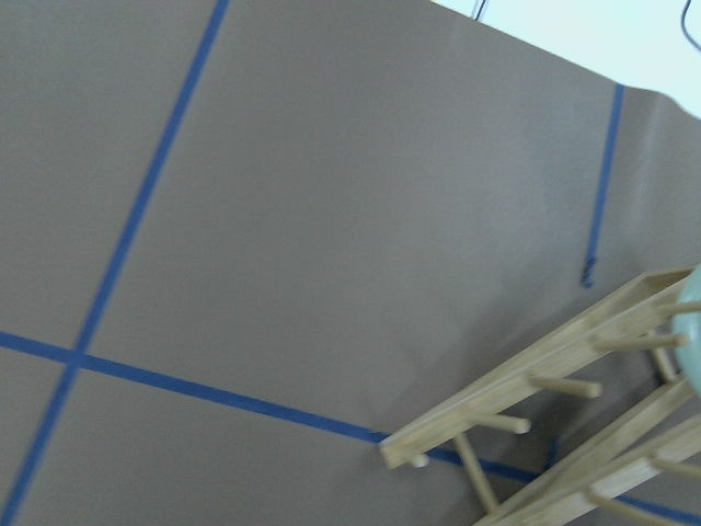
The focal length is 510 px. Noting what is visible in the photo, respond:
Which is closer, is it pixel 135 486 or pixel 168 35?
pixel 135 486

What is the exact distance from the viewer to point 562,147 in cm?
51.0

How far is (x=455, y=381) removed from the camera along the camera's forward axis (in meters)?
0.464

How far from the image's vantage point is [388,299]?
0.462 m

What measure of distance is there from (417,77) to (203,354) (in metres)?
0.330

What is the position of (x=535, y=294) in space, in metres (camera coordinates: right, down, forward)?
(0.177, 0.028, 0.488)

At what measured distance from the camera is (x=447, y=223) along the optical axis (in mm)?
485

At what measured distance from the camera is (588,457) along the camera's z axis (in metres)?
0.441

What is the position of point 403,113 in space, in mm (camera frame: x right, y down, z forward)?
(51, -147, 492)

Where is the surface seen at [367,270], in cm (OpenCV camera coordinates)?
(1.5, 0.4, 46.1)

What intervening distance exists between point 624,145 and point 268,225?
37.6 centimetres

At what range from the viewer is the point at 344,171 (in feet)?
1.542

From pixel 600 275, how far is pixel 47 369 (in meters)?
0.495

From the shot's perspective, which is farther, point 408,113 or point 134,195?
point 408,113

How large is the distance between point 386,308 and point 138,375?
0.213 m

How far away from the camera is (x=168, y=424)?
1.316ft

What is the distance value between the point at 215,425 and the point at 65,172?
23.8cm

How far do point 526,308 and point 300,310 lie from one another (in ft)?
0.708

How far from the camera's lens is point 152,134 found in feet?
1.421

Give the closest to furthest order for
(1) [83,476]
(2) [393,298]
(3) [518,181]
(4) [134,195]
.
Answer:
1. (1) [83,476]
2. (4) [134,195]
3. (2) [393,298]
4. (3) [518,181]

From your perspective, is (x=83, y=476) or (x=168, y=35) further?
(x=168, y=35)

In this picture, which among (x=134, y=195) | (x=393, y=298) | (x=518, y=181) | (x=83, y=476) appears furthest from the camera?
(x=518, y=181)

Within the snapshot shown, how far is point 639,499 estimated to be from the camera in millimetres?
469
